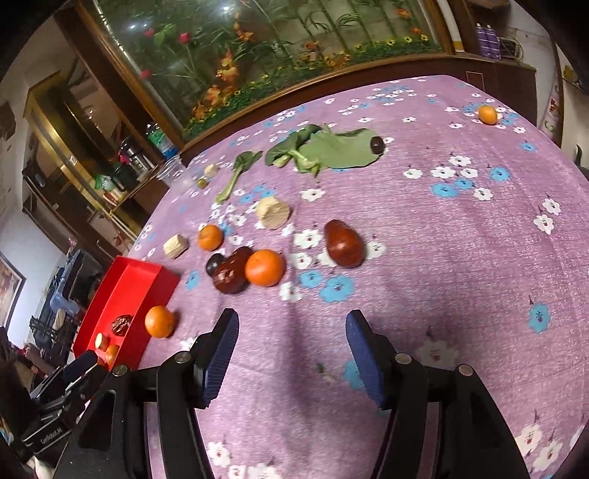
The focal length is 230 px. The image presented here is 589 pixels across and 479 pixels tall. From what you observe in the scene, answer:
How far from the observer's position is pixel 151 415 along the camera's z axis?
0.160 m

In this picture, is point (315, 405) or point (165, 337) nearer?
point (315, 405)

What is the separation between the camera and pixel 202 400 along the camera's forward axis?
0.061m

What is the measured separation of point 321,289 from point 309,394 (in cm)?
8.1

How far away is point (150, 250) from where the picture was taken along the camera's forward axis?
405 mm

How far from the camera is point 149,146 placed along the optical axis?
126.7 centimetres

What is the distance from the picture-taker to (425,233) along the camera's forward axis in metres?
0.161

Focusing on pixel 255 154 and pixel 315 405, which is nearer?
pixel 315 405

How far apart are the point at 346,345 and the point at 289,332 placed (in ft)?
0.150

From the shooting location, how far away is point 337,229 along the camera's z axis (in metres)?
0.172

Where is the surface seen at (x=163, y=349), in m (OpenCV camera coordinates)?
(-0.147, 0.109, 0.214)

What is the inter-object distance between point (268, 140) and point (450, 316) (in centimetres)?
46.4

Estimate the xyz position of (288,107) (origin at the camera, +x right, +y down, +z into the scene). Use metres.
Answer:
(-0.015, -0.813, 1.063)

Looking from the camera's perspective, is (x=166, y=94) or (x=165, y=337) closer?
(x=165, y=337)

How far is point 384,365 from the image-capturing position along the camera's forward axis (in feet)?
0.232

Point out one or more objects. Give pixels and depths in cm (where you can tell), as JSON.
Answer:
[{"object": "plum", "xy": [213, 263]}, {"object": "red date", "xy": [343, 243], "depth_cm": 16.2}, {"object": "dark red fruit", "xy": [230, 274], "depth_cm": 19.9}]

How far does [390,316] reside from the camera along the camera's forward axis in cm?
13.8

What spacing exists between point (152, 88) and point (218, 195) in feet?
4.692
